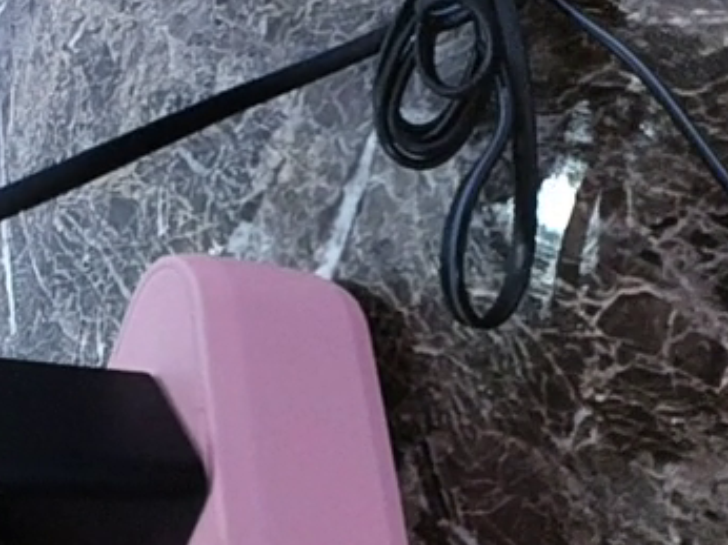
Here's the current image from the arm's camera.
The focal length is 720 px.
Operator: Which is nearer to us in this shot, the point at <651, 47> or the point at <337, 200>?
Robot: The point at <651, 47>.
Operator: How far into the scene is the point at <440, 388>, counting from the camera?
Robot: 107 millimeters.
Operator: Estimate depth: the point at <240, 390>.
Robot: 89 millimeters.
